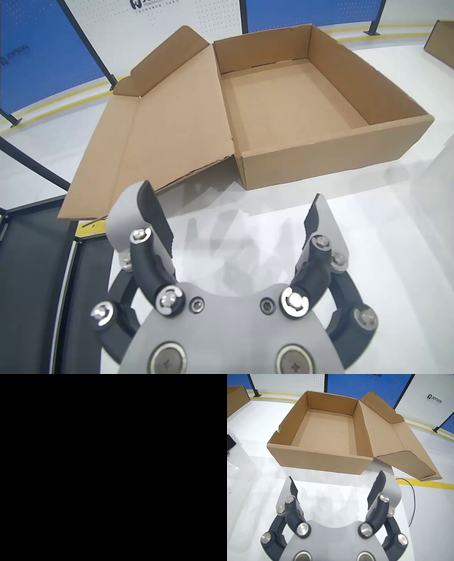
Using depth, how far is the point at x=256, y=168 from the open cardboard box near x=302, y=88? Measure in inches. Don't use digits. Nine inches.
So how far away from us is the open cardboard box near x=302, y=88 in this picture? Measure in inches. Don't use digits. Thirteen inches.
Would you say the point at x=141, y=124 or the point at x=296, y=216 is farther from the camera? The point at x=141, y=124.
At what distance from the camera does the point at x=220, y=226 appear? Measure in inches. Don't use digits. Eight inches.
